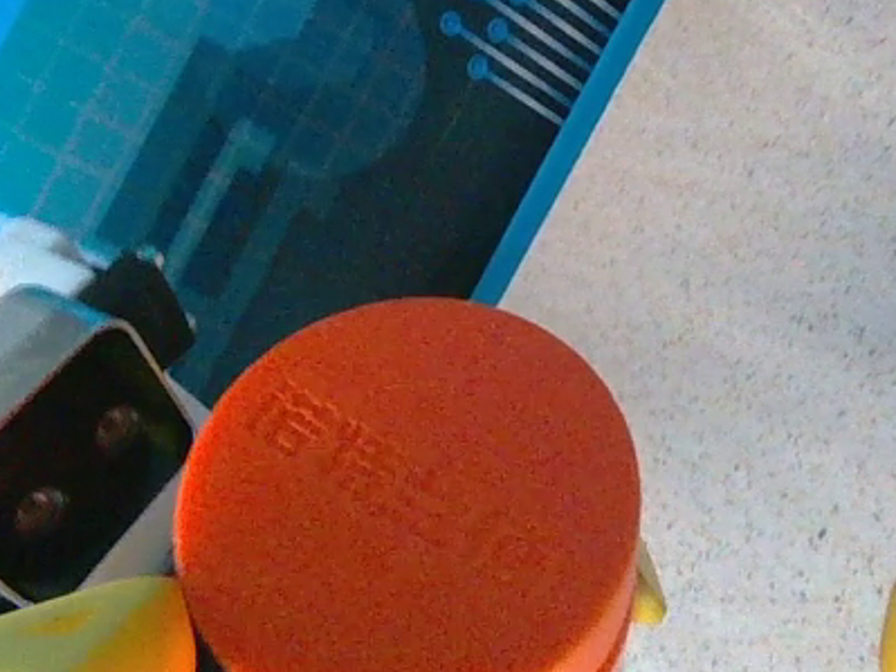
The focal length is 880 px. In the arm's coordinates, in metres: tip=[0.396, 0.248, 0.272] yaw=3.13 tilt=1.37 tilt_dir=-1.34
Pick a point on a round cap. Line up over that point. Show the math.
Round cap: at (407, 522)
Spot straight below the gripper: (535, 621)
Error right in the image ≈ -0.002 m
Error up in the image ≈ 0.007 m
Image right, in the arm's axes = (cos(yaw), sin(yaw)) = (cos(3.13), sin(3.13)) = (-1.000, 0.012)
Image up, in the arm's axes = (-sin(yaw), cos(yaw)) = (-0.012, -1.000)
Move = error right × image right + error up × image up = -0.002 × (-1.000, 0.012) + 0.007 × (-0.012, -1.000) = (0.002, -0.007) m
Target = tip + move = (0.396, 0.248) + (0.002, -0.007) = (0.398, 0.241) m
Length of the move = √(0.002² + (-0.007)²) = 0.007 m
Lined up already (within 0.02 m)? 0.007 < 0.02, so yes
